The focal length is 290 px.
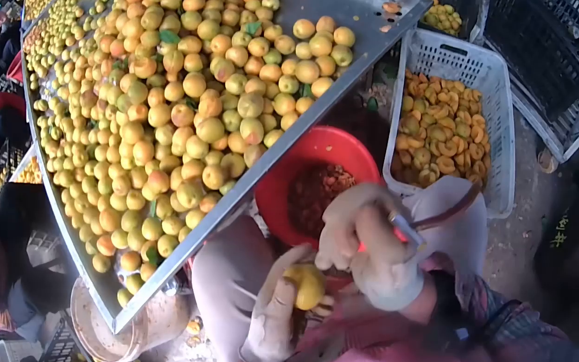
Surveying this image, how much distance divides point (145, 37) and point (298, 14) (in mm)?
388

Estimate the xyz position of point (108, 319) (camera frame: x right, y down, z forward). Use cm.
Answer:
(-36.7, 28.4, 44.5)

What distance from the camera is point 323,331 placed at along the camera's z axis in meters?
0.38

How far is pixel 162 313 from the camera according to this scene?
2.330 feet

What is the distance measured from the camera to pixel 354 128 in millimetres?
886

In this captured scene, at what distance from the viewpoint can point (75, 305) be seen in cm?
63.2

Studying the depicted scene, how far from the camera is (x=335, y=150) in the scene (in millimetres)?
754

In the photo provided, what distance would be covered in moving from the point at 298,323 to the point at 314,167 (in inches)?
22.94

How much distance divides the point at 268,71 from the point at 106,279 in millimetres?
573

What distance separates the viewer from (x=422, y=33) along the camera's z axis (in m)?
0.72

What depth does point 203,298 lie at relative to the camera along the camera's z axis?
0.42 metres

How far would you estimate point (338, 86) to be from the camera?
503 mm

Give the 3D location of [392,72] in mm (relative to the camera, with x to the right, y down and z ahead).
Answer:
(387, -404, 961)

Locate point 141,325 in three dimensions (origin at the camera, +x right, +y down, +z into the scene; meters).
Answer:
(-0.373, 0.371, 0.588)

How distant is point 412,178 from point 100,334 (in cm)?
106.1

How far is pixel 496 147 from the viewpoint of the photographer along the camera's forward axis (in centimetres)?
66.1

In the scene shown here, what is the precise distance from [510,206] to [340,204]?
0.60 meters
